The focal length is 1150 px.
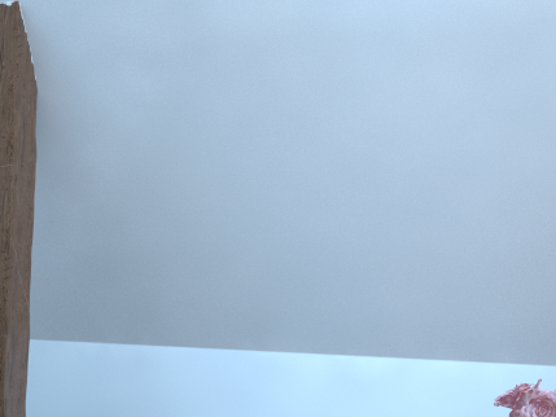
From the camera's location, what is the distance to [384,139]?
10.7 feet

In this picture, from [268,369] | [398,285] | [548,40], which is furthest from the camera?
[268,369]

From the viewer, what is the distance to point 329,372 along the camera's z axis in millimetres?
3695

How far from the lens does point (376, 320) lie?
360 cm

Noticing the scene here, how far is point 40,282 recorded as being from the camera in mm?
3828

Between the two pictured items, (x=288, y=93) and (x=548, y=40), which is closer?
(x=548, y=40)

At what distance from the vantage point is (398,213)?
11.1ft

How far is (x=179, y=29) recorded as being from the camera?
3247mm

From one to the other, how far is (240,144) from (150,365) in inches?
35.4

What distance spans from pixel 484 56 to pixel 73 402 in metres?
1.82

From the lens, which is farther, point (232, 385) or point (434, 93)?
point (232, 385)

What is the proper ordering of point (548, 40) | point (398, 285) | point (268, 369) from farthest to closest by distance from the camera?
point (268, 369) > point (398, 285) > point (548, 40)

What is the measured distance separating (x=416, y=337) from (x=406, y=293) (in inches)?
6.5

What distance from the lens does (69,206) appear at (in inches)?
144

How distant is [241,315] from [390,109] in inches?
35.4

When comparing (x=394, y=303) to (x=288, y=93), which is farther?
(x=394, y=303)

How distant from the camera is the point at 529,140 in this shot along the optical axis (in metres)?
3.18

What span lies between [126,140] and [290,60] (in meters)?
0.60

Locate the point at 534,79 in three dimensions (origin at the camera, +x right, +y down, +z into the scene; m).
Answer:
(0.69, -0.35, 3.08)

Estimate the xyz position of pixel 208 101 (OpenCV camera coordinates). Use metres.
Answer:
(-0.20, -0.31, 3.34)

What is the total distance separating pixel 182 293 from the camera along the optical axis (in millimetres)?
3717

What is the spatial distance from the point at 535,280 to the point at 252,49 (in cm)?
108

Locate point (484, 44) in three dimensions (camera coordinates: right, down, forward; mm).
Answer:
(552, -440, 3066)
